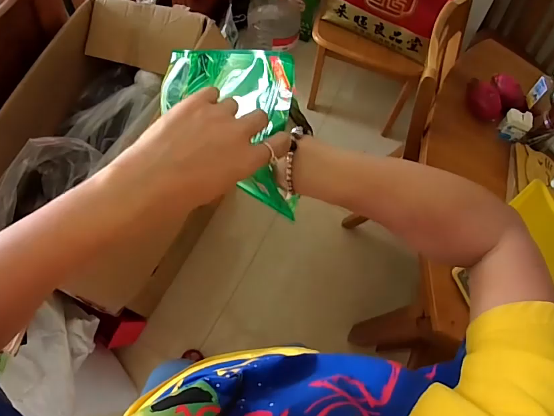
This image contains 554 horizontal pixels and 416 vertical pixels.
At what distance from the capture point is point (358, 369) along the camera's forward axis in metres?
0.374

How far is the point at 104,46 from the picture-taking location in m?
0.910

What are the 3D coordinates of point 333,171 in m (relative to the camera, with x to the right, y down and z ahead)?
(0.051, -0.032, 0.364)

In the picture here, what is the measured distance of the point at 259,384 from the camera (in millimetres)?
374

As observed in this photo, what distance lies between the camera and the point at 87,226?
256 millimetres

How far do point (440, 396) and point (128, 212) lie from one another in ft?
0.862

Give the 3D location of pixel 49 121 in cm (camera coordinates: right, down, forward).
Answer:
(-57.0, -23.4, 91.7)

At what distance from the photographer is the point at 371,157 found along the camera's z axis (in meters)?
0.359

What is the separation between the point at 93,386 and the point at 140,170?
0.991 metres

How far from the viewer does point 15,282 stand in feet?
0.775

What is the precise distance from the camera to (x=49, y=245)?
0.245 meters

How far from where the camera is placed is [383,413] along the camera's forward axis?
289 millimetres

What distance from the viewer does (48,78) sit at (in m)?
0.828

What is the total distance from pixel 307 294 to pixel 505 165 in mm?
855

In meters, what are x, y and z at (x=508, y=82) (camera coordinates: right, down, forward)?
(0.599, -0.306, 0.871)
